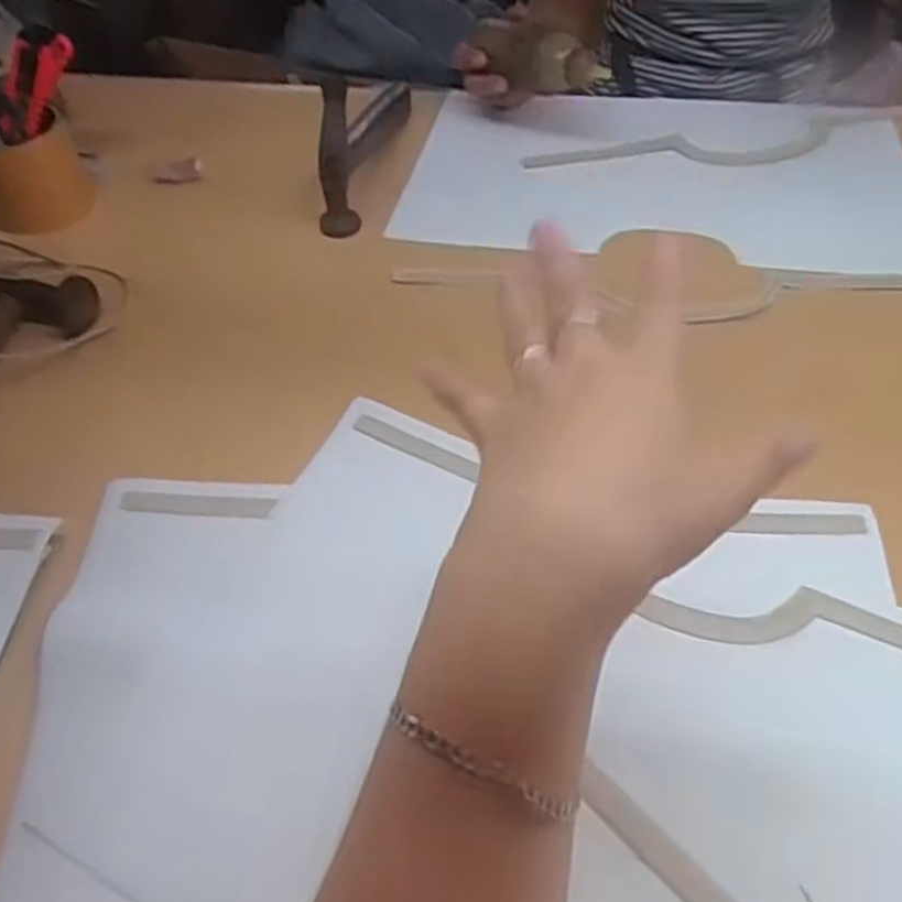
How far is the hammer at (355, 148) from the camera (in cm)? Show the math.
Opposite edges: (340, 76), (337, 238)
Real span across the line of sight ≈ 13.2 cm
Apparent span = √((340 - 337)² + (238 - 76)²) = 162 px
Focal length ≈ 850 px
Distance from the camera = focal length × real span / apparent span = 850 × 13.2 / 162 = 69.3 cm
